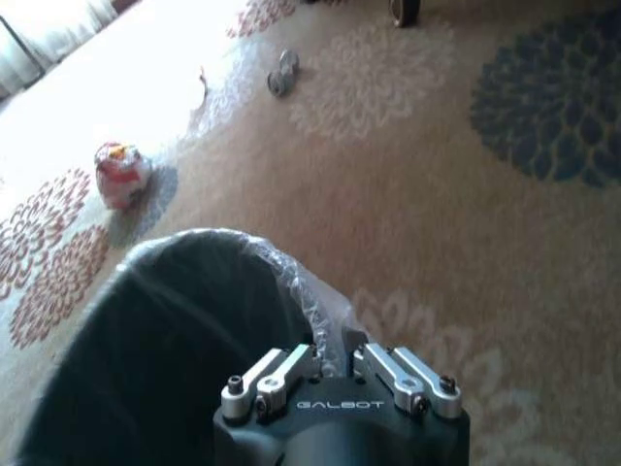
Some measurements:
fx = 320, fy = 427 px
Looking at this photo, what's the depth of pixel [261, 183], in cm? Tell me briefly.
Pixel [261, 183] lies at roughly 74.1 cm from the camera.
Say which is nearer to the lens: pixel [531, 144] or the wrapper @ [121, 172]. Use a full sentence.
Of the two, pixel [531, 144] and the wrapper @ [121, 172], the one nearest the camera is pixel [531, 144].
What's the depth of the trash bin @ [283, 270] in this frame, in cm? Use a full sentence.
Along the camera's viewing axis, the trash bin @ [283, 270] is 22.2 cm out.
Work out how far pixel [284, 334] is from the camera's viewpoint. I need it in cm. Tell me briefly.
Along the camera's viewing axis, pixel [284, 334] is 24.4 cm out.
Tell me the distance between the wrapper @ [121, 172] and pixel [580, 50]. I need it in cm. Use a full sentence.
The distance of the wrapper @ [121, 172] from pixel [580, 50] is about 108.2 cm.
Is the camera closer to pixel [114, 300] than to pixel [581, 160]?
Yes.
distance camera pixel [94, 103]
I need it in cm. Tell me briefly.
In camera coordinates, pixel [94, 103] has a depth of 171.5 cm.
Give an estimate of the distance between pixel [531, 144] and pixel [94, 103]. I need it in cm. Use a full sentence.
Measured point to point, pixel [531, 144] and pixel [94, 103] are 201.2 cm apart.
